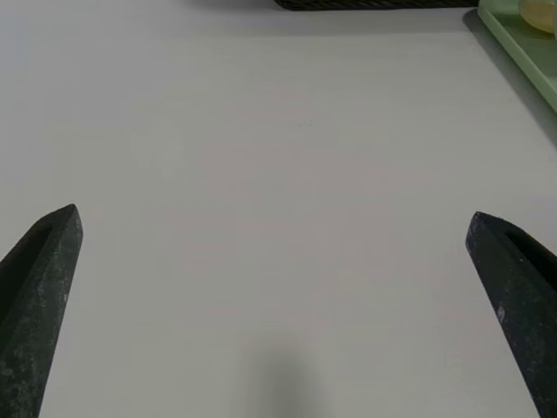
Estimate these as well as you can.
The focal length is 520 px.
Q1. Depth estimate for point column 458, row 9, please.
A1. 459 millimetres.

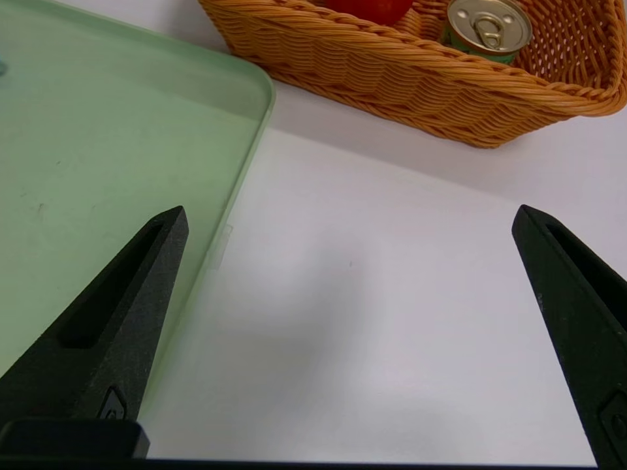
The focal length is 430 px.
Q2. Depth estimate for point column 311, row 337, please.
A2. 243 millimetres.

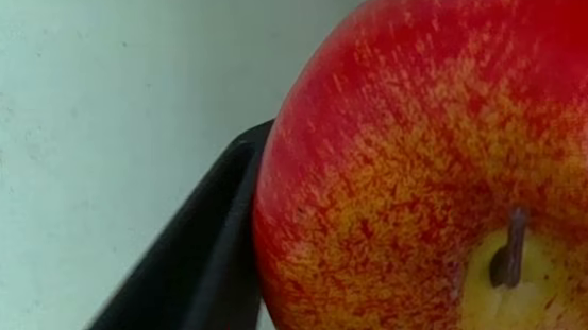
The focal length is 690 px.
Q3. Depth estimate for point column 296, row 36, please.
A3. 148 millimetres.

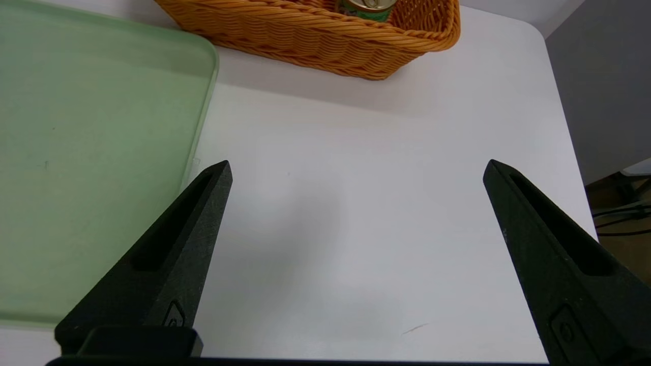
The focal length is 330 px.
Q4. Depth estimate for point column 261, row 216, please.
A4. 276 millimetres.

